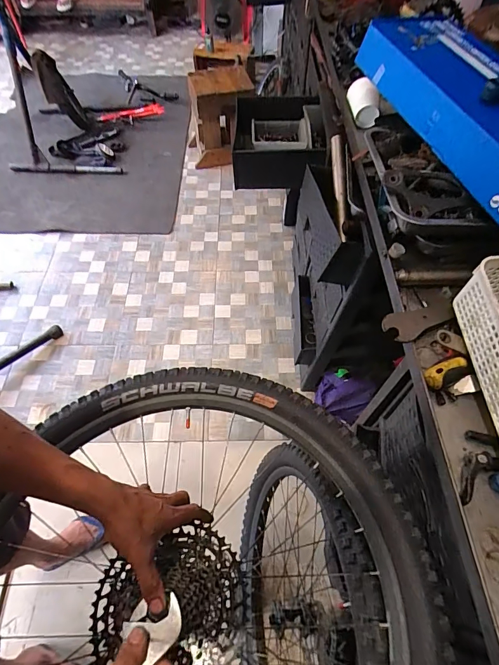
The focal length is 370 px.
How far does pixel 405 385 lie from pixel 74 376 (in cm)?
124.9

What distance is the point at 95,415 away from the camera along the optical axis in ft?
2.042

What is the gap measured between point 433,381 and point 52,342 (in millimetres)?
1462

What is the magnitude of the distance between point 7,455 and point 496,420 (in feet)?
1.735

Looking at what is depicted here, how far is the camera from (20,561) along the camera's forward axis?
0.861 meters

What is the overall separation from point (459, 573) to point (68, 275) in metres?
1.738

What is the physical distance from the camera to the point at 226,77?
5.642 ft

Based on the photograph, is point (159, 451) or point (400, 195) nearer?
point (400, 195)

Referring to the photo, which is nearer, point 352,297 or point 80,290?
point 352,297

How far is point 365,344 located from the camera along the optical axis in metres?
1.115

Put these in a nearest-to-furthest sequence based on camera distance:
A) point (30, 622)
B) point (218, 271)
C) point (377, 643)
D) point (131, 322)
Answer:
1. point (377, 643)
2. point (30, 622)
3. point (131, 322)
4. point (218, 271)

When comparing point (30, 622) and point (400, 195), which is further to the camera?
point (30, 622)

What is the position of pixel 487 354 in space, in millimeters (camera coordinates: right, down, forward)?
(281, 26, 433)

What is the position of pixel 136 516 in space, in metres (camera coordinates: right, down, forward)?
(-0.133, 0.217, 0.433)

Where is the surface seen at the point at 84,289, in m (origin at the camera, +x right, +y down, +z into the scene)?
(-0.739, -0.194, 1.638)

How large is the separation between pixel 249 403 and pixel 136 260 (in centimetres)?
131.1

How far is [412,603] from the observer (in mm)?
460

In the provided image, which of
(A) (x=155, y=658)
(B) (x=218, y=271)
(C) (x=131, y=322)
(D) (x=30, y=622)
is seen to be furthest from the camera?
(B) (x=218, y=271)

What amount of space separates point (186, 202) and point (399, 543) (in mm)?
1817

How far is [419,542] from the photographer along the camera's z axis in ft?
1.630

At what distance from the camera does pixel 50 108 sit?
2196 millimetres

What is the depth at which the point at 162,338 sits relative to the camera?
1515 mm

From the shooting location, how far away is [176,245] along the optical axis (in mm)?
1770
